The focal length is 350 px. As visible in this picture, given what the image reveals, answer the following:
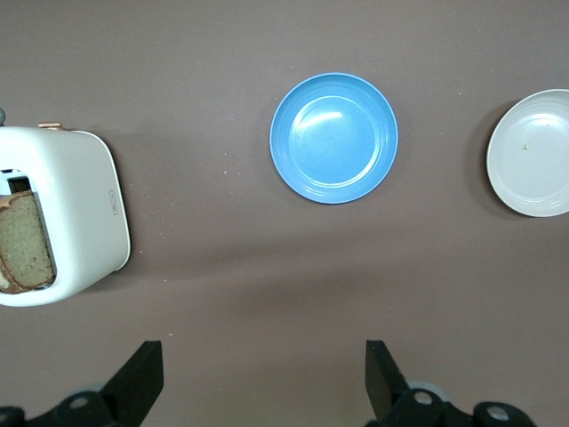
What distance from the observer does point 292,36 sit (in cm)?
52.9

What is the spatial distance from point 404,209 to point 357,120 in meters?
0.166

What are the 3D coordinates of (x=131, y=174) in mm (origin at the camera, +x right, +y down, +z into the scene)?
(-256, -70, 563)

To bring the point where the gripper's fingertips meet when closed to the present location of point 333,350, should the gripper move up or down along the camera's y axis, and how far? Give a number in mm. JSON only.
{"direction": "down", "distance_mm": 177}

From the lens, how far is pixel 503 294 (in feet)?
1.962

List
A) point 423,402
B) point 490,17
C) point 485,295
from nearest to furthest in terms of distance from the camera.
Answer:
point 423,402 < point 490,17 < point 485,295

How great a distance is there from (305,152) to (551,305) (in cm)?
51.1

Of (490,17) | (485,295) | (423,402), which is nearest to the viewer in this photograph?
(423,402)

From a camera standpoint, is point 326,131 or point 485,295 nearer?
point 326,131

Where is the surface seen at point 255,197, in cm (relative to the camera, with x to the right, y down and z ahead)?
(-5.2, -3.2, 57.0)

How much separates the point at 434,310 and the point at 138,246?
1.722 feet

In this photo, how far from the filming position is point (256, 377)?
2.047ft

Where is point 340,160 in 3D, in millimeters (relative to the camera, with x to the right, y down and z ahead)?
(85, -91, 555)

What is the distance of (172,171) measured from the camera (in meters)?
0.562

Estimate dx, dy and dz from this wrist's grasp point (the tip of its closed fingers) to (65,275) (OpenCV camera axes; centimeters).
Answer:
(-26.5, 1.0, 25.9)

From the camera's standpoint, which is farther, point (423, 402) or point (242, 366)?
point (242, 366)

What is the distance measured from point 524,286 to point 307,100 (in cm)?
49.1

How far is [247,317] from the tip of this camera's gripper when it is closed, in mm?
458

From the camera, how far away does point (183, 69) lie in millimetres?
536

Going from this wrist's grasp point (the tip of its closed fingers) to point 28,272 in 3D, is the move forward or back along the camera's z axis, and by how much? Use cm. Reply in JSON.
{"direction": "forward", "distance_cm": 22.0}

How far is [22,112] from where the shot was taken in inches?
21.45

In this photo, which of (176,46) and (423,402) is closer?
(423,402)

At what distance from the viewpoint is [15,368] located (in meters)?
0.620

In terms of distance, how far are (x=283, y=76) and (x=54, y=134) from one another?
12.98 inches

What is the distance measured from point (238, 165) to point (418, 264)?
347mm

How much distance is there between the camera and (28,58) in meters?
0.532

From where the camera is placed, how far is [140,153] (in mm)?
557
